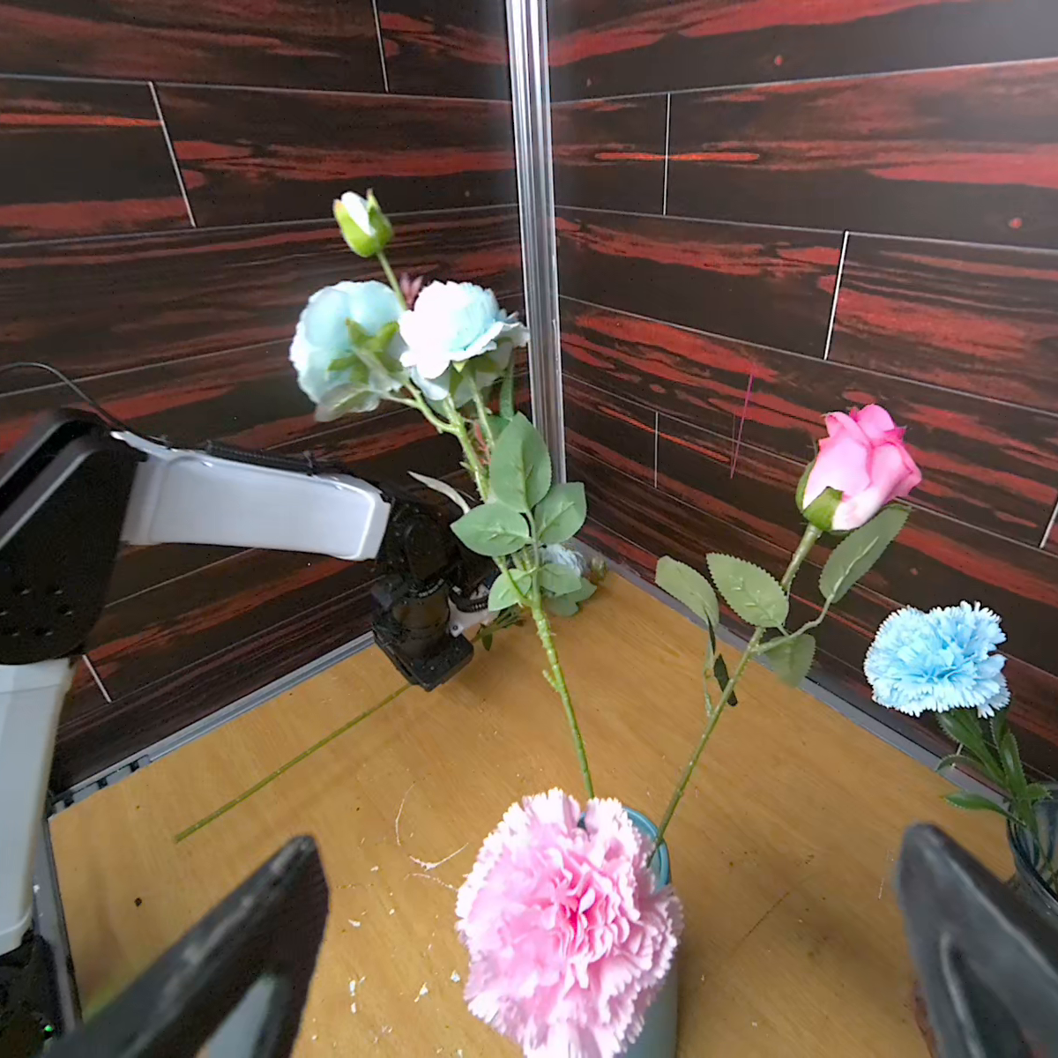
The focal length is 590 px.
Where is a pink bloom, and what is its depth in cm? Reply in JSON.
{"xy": [569, 927], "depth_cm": 19.2}
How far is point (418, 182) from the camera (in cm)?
73.3
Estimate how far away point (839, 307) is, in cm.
57.7
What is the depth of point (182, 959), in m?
0.074
